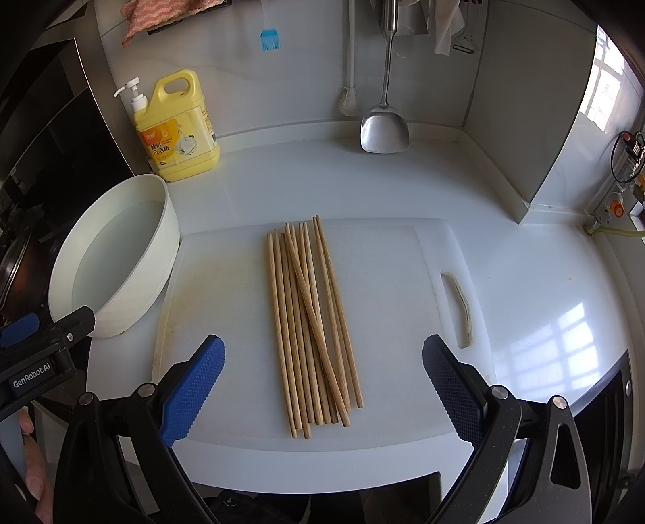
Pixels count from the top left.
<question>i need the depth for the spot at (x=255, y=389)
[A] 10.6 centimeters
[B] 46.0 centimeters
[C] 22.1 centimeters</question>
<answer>[C]</answer>
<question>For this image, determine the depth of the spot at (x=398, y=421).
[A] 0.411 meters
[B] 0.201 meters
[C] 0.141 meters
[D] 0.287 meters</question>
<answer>[B]</answer>
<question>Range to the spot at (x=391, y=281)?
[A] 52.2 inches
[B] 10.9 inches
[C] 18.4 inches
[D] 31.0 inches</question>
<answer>[B]</answer>
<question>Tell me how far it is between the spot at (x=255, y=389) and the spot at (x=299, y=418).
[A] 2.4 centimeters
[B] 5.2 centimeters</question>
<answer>[B]</answer>
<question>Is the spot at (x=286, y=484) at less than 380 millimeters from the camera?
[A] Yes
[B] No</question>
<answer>[A]</answer>
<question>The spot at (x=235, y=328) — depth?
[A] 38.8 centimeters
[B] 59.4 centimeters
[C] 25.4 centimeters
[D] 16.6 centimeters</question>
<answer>[C]</answer>
